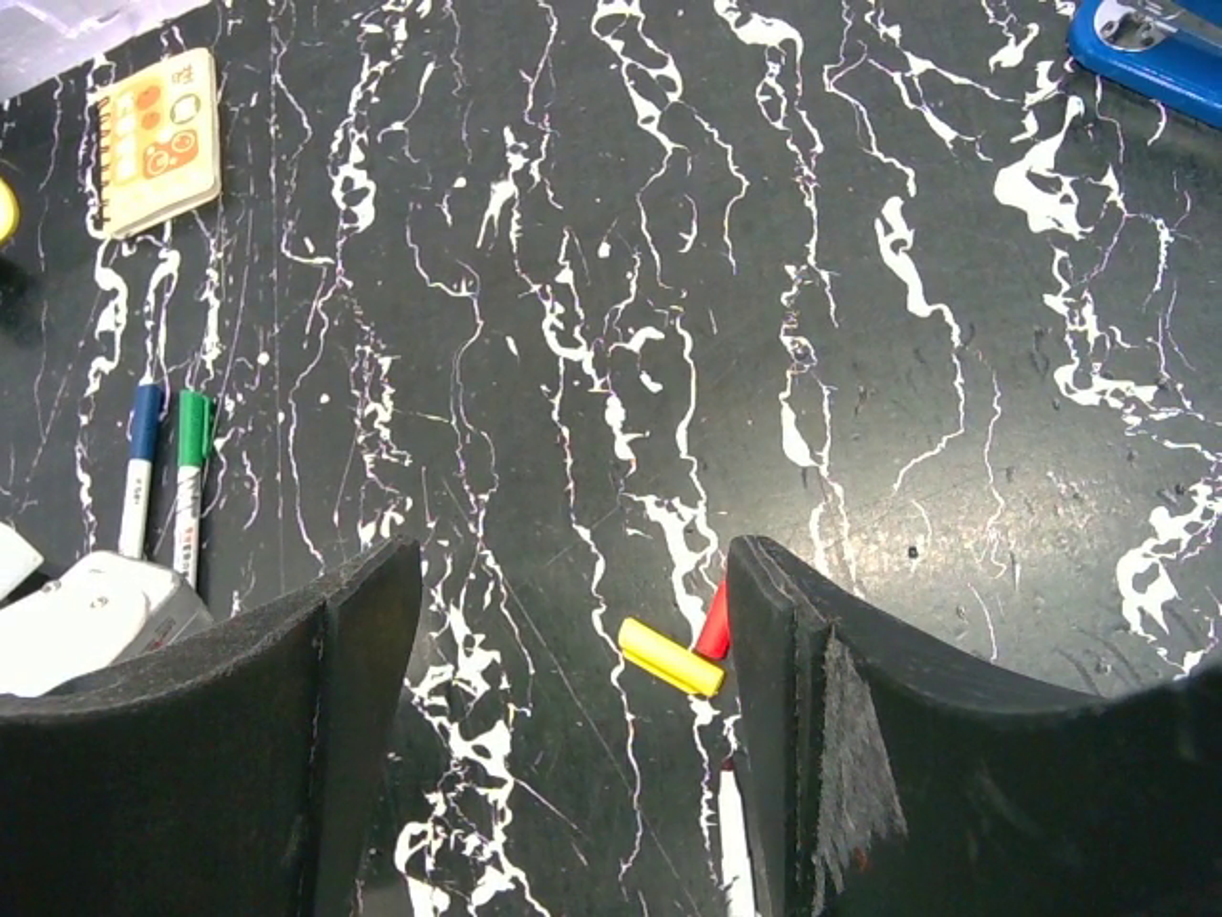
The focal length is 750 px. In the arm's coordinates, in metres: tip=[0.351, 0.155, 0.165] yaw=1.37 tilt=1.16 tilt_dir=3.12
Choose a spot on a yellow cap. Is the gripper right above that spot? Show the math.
Yellow cap: at (671, 656)
Where the gripper would land: (724, 600)
Gap right in the image ≈ -0.018 m
Gap up in the image ≈ -0.021 m
Image right, in the arm's axes = (cos(yaw), sin(yaw)) = (cos(1.37), sin(1.37)) = (0.199, 0.980)
Image up, in the arm's axes = (-sin(yaw), cos(yaw)) = (-0.980, 0.199)
Move = gap right × image right + gap up × image up = -0.018 × (0.199, 0.980) + (-0.021) × (-0.980, 0.199) = (0.017, -0.022) m
New position = tip + move = (0.351, 0.155) + (0.017, -0.022) = (0.368, 0.133) m
Distance to move = √(0.017² + (-0.022)²) = 0.028 m
Lined up (within 0.02 m)? 0.028 ≥ 0.02, so no
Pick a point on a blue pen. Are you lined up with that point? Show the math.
Blue pen: at (138, 470)
Where the gripper would land: (724, 600)
Gap right in the image ≈ -0.299 m
Gap up in the image ≈ 0.071 m
Image right, in the arm's axes = (cos(yaw), sin(yaw)) = (cos(1.37), sin(1.37)) = (0.199, 0.980)
Image up, in the arm's axes = (-sin(yaw), cos(yaw)) = (-0.980, 0.199)
Move = gap right × image right + gap up × image up = -0.299 × (0.199, 0.980) + 0.071 × (-0.980, 0.199) = (-0.129, -0.279) m
New position = tip + move = (0.351, 0.155) + (-0.129, -0.279) = (0.222, -0.124) m
Distance to move = √((-0.129)² + (-0.279)²) = 0.307 m
Lined up (within 0.02 m)? 0.307 ≥ 0.02, so no
